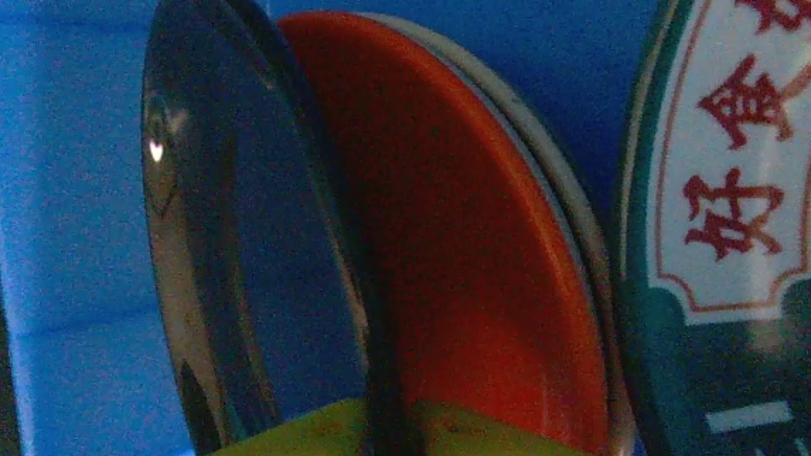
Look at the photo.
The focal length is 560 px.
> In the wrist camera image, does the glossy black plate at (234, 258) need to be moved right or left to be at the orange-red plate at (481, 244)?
Right
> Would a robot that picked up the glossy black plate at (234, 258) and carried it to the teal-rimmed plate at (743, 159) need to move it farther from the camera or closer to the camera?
Closer
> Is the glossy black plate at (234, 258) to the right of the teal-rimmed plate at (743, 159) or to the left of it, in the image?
Left
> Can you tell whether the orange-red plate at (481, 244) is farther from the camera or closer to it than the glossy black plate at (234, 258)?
Closer
